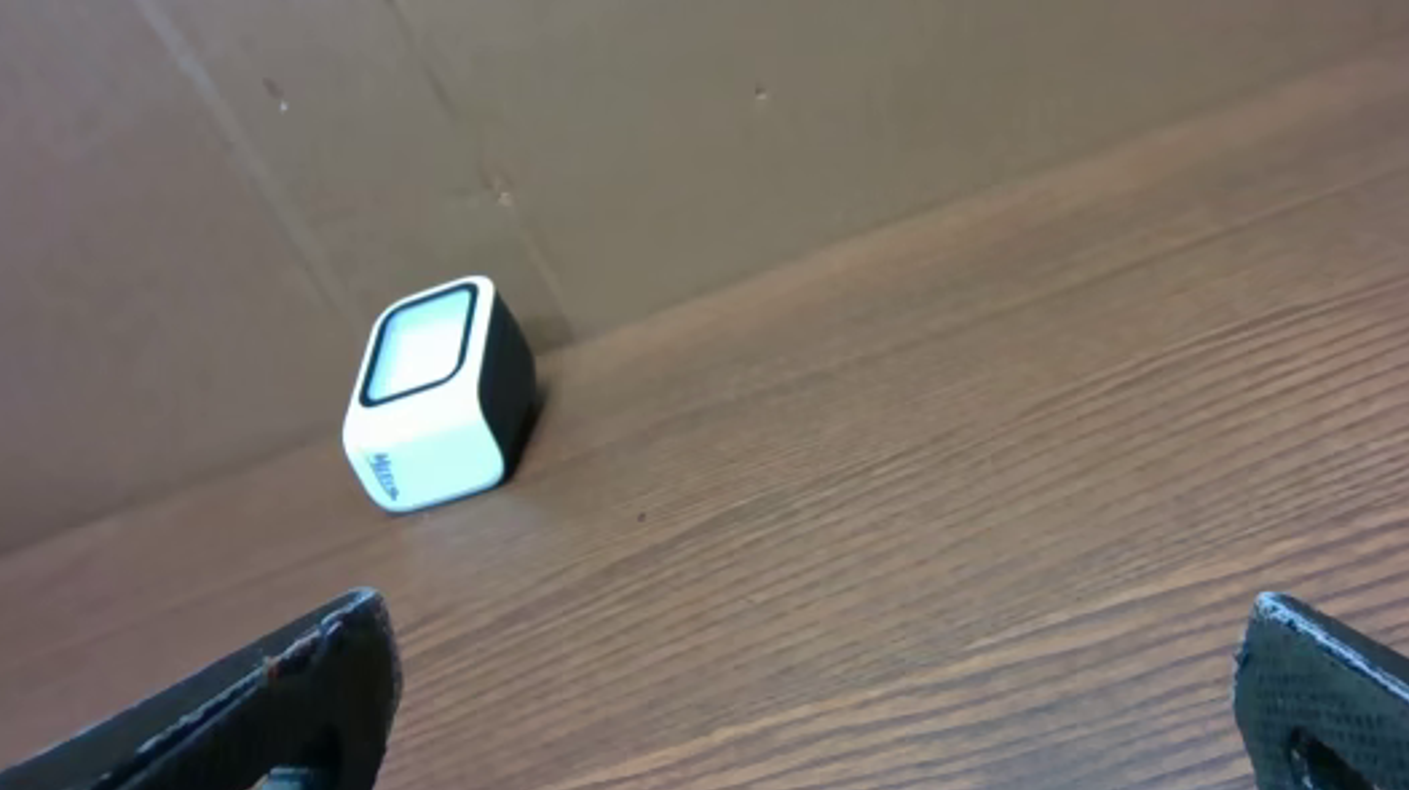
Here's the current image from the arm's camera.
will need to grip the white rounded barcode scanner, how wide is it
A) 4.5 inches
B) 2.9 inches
A

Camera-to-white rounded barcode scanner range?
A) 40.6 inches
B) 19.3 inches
B

